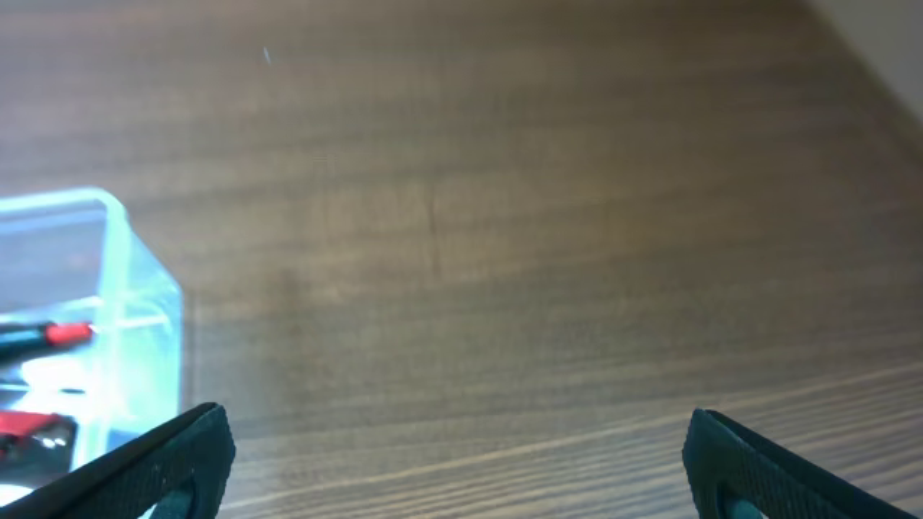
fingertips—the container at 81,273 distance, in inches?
Approx. 14.4 inches
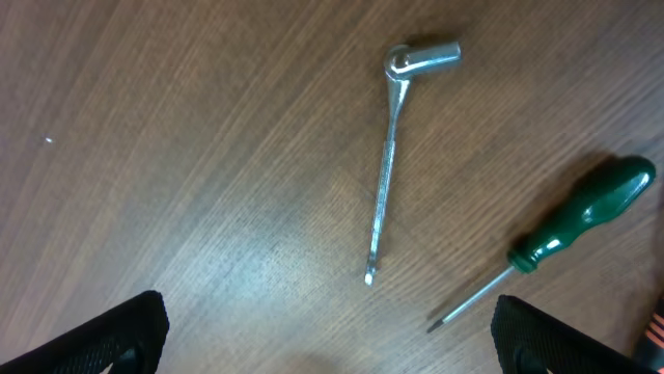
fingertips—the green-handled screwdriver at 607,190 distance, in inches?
Approx. 5.6 inches
